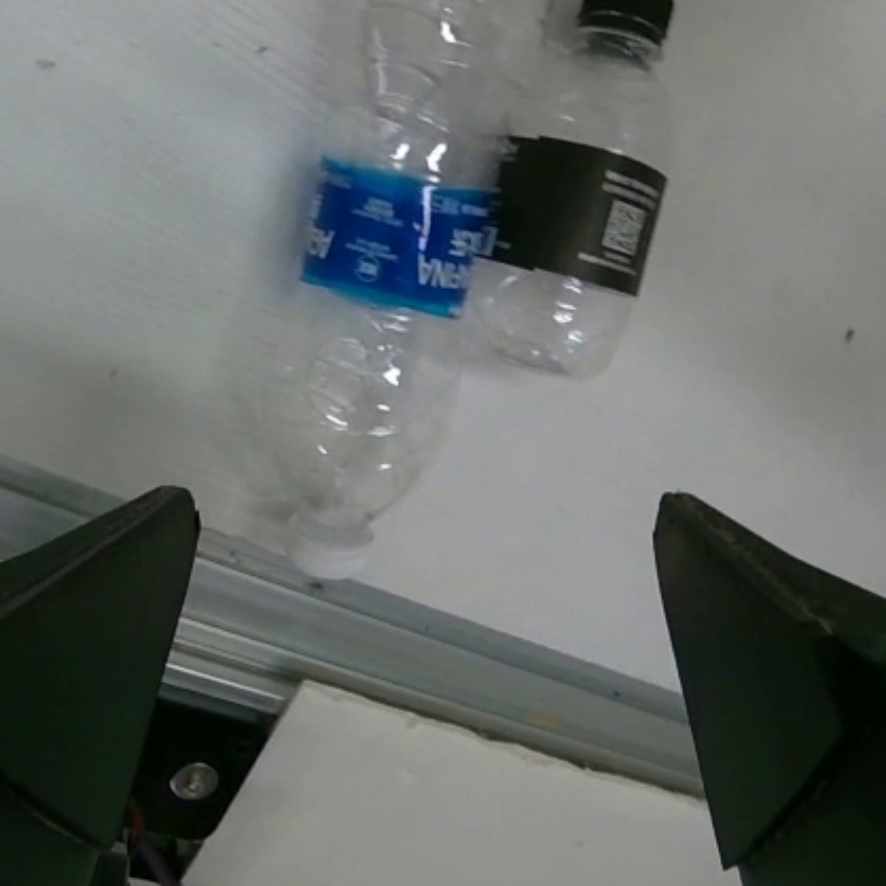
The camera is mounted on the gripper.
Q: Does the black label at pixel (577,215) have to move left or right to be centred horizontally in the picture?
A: left
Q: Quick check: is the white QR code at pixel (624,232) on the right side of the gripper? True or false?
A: true
